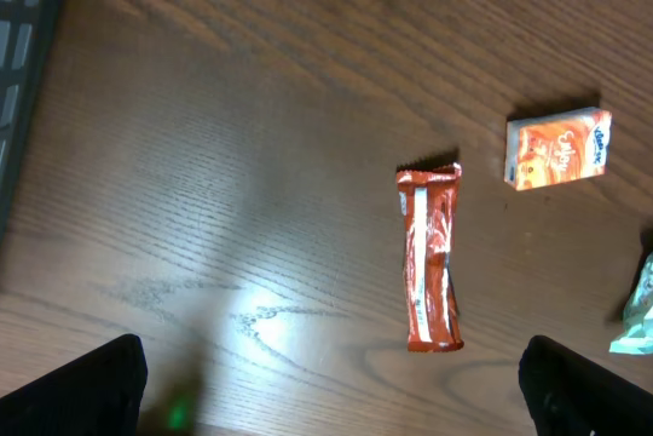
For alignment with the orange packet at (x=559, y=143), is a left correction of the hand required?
No
